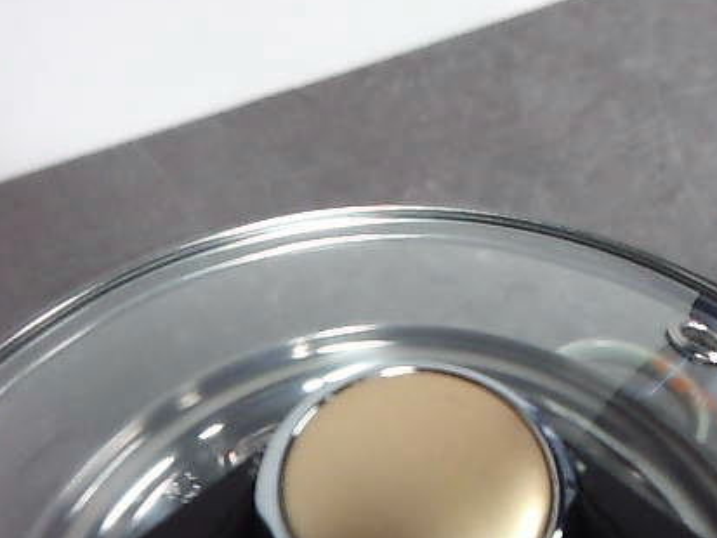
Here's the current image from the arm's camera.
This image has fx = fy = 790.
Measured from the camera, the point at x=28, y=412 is 180 millimeters away.
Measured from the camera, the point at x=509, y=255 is 210 millimeters away.
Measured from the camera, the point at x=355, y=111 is 713 millimeters away.
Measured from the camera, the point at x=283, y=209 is 605 millimeters away.
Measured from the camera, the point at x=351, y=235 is 216 millimeters away.
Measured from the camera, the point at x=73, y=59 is 618 millimeters away.
